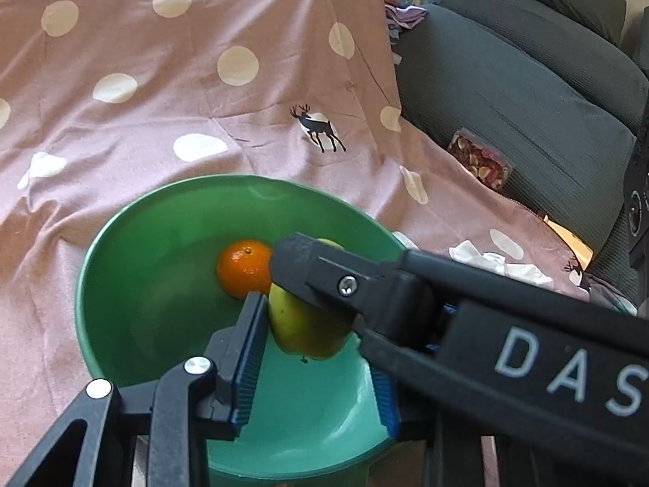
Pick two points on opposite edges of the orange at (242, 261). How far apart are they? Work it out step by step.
Actual size ~ 4.3 cm
Opposite edges: (242, 299), (243, 239)
Size in the image = sqrt((243 - 242)**2 + (299 - 239)**2) = 60 px
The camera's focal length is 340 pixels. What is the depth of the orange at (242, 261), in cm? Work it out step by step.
Depth = focal length * actual size / size in the image = 340 * 4.3 / 60 = 24.4 cm
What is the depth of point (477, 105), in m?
0.583
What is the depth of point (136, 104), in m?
0.397
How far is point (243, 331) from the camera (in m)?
0.092
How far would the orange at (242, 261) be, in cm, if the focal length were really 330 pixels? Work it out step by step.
Depth = focal length * actual size / size in the image = 330 * 4.3 / 60 = 23.6 cm
